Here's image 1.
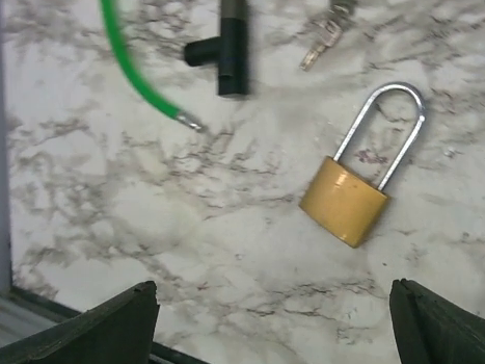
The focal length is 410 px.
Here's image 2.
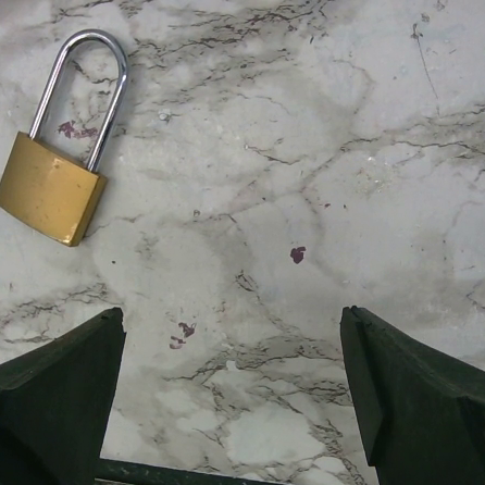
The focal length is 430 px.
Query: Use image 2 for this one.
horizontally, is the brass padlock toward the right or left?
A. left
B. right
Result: A
